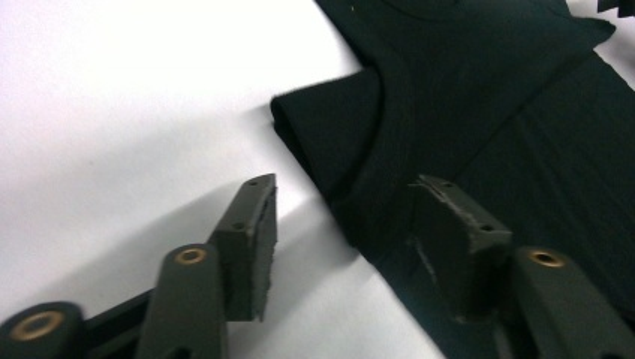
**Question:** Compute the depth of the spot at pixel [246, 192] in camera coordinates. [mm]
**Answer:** 90 mm.

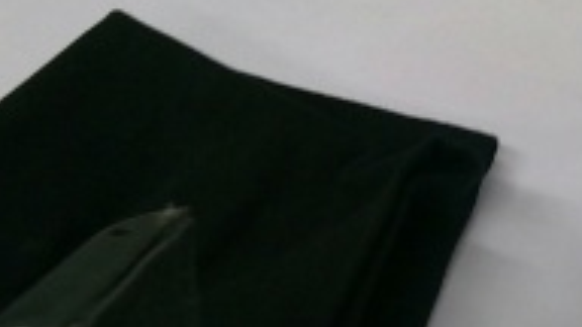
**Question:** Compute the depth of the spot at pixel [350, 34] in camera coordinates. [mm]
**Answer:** 278 mm.

